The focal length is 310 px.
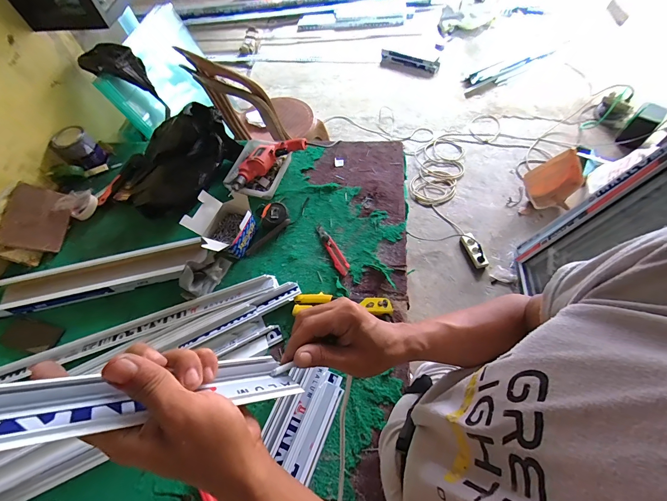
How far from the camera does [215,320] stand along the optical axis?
2.512 ft

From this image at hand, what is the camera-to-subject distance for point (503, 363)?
0.893 feet

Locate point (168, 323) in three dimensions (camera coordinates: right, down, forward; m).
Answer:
(-0.409, 0.181, 0.769)

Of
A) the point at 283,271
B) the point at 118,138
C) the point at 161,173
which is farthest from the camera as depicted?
the point at 118,138

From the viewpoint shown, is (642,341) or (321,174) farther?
(321,174)

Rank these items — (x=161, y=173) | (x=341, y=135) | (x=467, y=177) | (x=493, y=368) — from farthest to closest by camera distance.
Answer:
(x=341, y=135), (x=467, y=177), (x=161, y=173), (x=493, y=368)

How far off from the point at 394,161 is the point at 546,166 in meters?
1.00

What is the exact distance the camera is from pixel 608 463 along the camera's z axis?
6.60 inches

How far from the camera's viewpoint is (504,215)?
1662 mm

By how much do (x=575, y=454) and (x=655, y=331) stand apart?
0.288 feet

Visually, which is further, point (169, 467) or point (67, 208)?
point (67, 208)

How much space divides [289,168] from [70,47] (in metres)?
0.91

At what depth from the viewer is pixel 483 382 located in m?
0.29

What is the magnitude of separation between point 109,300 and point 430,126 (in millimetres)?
2070

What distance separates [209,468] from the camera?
8.19 inches

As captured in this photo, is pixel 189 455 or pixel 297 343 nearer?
pixel 189 455

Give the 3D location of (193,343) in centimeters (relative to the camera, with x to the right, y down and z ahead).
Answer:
(-33.5, 22.2, 74.4)

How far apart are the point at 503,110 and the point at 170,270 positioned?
2.30 m

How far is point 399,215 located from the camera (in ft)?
2.99

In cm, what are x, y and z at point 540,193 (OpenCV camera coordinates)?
(111.4, -30.8, 166.9)

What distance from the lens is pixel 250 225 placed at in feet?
2.92

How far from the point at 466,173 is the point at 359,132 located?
761 mm

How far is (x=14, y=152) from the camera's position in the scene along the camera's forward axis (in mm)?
956
